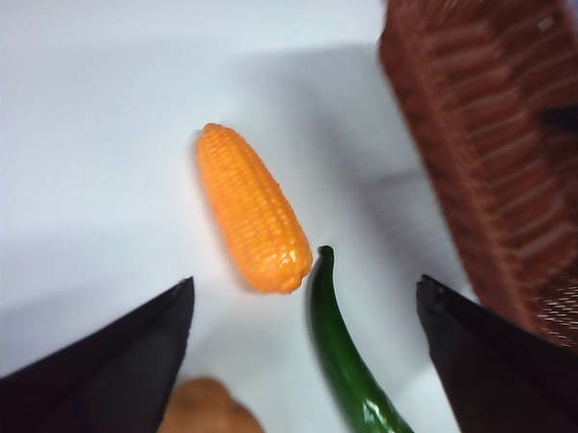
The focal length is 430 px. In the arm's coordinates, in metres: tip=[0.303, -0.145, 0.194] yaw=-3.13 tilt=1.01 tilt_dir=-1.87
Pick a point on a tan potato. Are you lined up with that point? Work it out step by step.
Tan potato: at (200, 404)
Where the gripper would land if lowered straight down: (205, 372)
Gap right in the image ≈ -0.002 m
Gap up in the image ≈ -0.016 m
Image right, in the arm's axes = (cos(yaw), sin(yaw)) = (cos(-3.13), sin(-3.13)) = (-1.000, -0.012)
Image up, in the arm's axes = (-sin(yaw), cos(yaw)) = (0.012, -1.000)
Move = gap right × image right + gap up × image up = -0.002 × (-1.000, -0.012) + (-0.016) × (0.012, -1.000) = (0.002, 0.016) m
New position = tip + move = (0.303, -0.145) + (0.002, 0.016) = (0.305, -0.129) m
Length of the move = √(0.002² + 0.016²) = 0.016 m
Lined up (within 0.02 m)? 0.016 < 0.02, so yes
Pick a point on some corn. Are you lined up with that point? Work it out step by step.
Corn: at (268, 248)
Where the gripper would land if lowered straight down: (205, 372)
Gap right in the image ≈ 0.029 m
Gap up in the image ≈ 0.075 m
Image right, in the arm's axes = (cos(yaw), sin(yaw)) = (cos(-3.13), sin(-3.13)) = (-1.000, -0.012)
Image up, in the arm's axes = (-sin(yaw), cos(yaw)) = (0.012, -1.000)
Move = gap right × image right + gap up × image up = 0.029 × (-1.000, -0.012) + 0.075 × (0.012, -1.000) = (-0.028, -0.075) m
New position = tip + move = (0.303, -0.145) + (-0.028, -0.075) = (0.275, -0.220) m
Length of the move = √((-0.028)² + (-0.075)²) = 0.080 m
Lined up (within 0.02 m)? 0.080 ≥ 0.02, so no
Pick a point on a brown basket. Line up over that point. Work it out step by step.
Brown basket: at (482, 54)
Where the gripper would land if lowered straight down: (205, 372)
Gap right in the image ≈ 0.178 m
Gap up in the image ≈ 0.252 m
Image right, in the arm's axes = (cos(yaw), sin(yaw)) = (cos(-3.13), sin(-3.13)) = (-1.000, -0.012)
Image up, in the arm's axes = (-sin(yaw), cos(yaw)) = (0.012, -1.000)
Move = gap right × image right + gap up × image up = 0.178 × (-1.000, -0.012) + 0.252 × (0.012, -1.000) = (-0.175, -0.254) m
New position = tip + move = (0.303, -0.145) + (-0.175, -0.254) = (0.128, -0.399) m
Length of the move = √((-0.175)² + (-0.254)²) = 0.308 m
Lined up before the move (within 0.02 m)? 0.308 ≥ 0.02, so no
